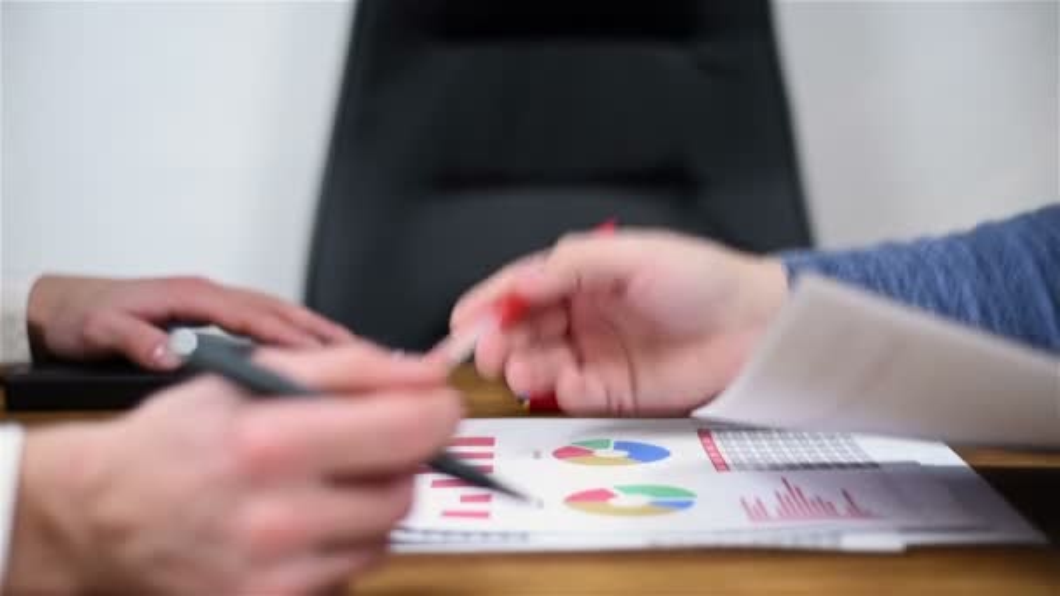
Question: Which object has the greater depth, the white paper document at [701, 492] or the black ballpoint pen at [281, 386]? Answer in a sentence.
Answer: Looking at the white paper document at [701, 492] and the black ballpoint pen at [281, 386], the one further back is the white paper document.

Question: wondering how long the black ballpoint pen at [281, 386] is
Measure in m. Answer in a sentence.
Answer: Physically, the black ballpoint pen at [281, 386] is about 0.128 meters in length.

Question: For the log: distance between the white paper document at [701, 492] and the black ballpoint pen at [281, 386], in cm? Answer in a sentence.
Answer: Going straight from the white paper document at [701, 492] to the black ballpoint pen at [281, 386] covers 19.9 centimeters.

